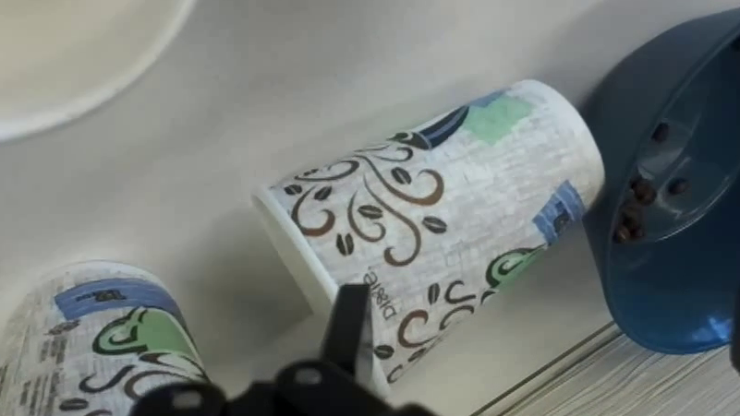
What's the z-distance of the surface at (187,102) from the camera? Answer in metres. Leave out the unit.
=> 0.248
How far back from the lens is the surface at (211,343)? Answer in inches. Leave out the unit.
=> 11.9
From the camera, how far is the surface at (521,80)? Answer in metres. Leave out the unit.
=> 0.292
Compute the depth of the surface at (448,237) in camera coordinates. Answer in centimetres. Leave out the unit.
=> 22.4
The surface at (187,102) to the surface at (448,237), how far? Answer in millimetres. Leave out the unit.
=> 105
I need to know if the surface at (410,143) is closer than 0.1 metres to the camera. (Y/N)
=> N
